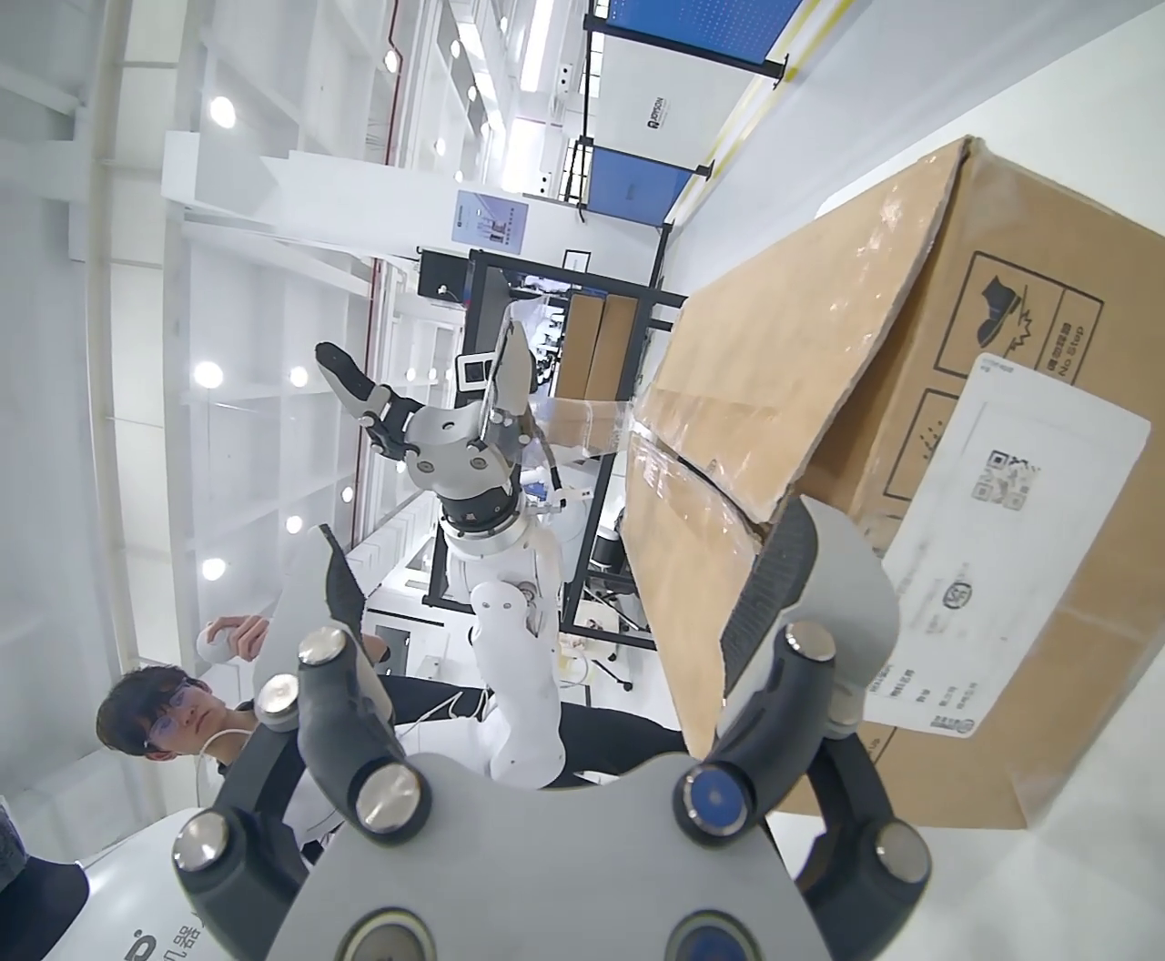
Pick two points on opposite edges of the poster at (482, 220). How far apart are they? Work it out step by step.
Real size ≈ 55.8 cm
Endpoints: (455, 216), (524, 228)
Size in the image = sqrt((524 - 455)^2 + (228 - 216)^2) = 70 px
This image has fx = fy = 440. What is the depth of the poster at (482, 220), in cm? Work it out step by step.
Depth = focal length * real size / size in the image = 440 * 55.8 / 70 = 350.7 cm
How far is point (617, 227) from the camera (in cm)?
334.6
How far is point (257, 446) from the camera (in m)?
4.14
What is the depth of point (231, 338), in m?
3.78
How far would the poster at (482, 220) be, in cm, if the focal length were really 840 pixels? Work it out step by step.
Depth = focal length * real size / size in the image = 840 * 55.8 / 70 = 669.6 cm
